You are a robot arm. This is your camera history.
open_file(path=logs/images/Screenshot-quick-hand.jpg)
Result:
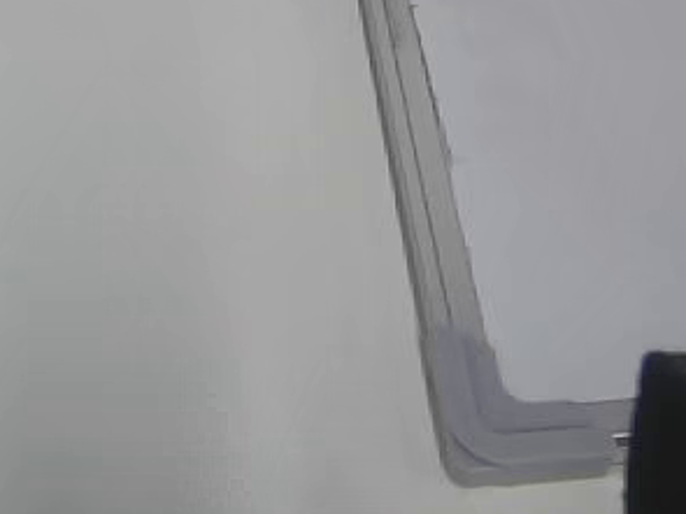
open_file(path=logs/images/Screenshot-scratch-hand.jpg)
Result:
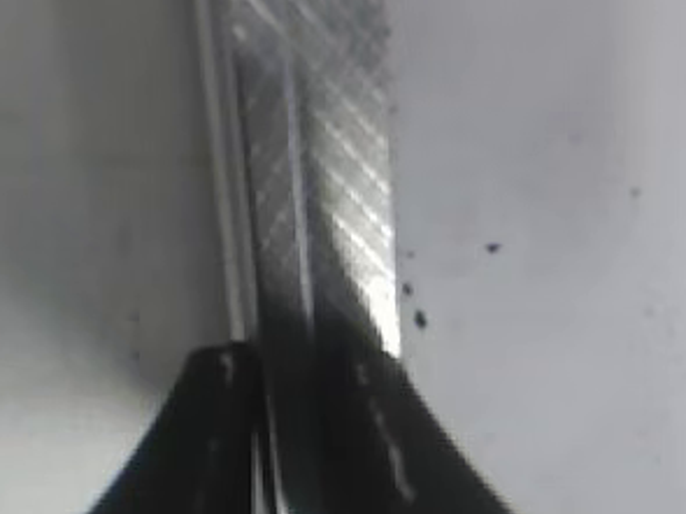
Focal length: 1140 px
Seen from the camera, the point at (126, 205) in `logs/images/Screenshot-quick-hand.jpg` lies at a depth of 16.5 inches.
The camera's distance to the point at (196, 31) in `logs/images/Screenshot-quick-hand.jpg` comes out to 18.3 inches.
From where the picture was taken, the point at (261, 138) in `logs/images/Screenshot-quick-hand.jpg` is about 17.2 inches away.
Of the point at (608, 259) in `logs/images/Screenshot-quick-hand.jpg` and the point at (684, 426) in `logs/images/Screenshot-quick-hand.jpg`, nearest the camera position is the point at (684, 426) in `logs/images/Screenshot-quick-hand.jpg`.
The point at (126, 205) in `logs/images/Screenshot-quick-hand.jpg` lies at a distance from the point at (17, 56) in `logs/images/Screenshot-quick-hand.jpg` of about 3.6 inches.
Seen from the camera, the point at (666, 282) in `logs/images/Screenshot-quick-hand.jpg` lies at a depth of 15.5 inches.
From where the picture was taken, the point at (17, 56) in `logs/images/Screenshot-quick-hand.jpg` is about 18.1 inches away.
